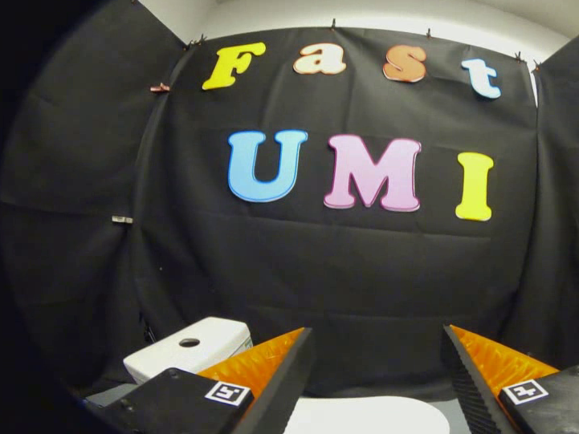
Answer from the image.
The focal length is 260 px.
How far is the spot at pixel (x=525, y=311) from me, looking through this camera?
That's 69.8 centimetres.
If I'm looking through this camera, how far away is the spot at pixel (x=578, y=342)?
About 37.7 centimetres from the camera.
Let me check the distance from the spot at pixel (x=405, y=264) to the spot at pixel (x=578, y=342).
roughly 80.4 centimetres
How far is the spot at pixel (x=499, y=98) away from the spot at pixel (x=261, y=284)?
Straight line: 140.3 centimetres.
